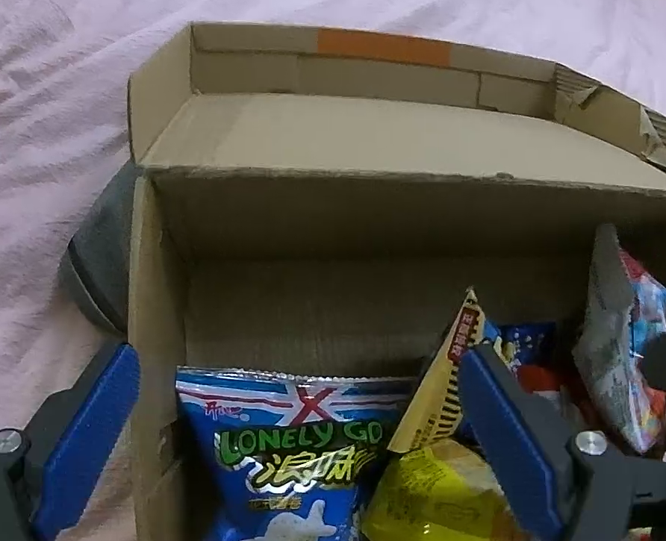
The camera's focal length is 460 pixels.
How far back from the lens is point (176, 276)? In meters, please. A rough figure will do.
Answer:
Maybe 0.19 m.
Depth reading at point (398, 360)? In meters, please. A rough figure will do.
Answer:
The depth is 0.24 m.
From where this photo was taken, how far away is point (443, 472)? In meters, please. A rough figure will do.
Answer:
Its depth is about 0.16 m.
camera to point (443, 433) distance pls
In meters, please. A rough figure will do.
Answer:
0.19 m, roughly.
How far does point (443, 472) sit from point (366, 423)? In meters, please. A rough figure will do.
Answer:
It's about 0.04 m.
point (366, 423) vs point (110, 257), which is further away
Answer:
Point (110, 257), it's more distant.
What's the z-distance of point (16, 17) from the camera? In meters, please. A rough figure will do.
Answer:
Approximately 0.28 m.
I want to know how far point (176, 276) is from point (16, 17). In meters, please. A rough figure will do.
Answer:
Roughly 0.31 m in a straight line.
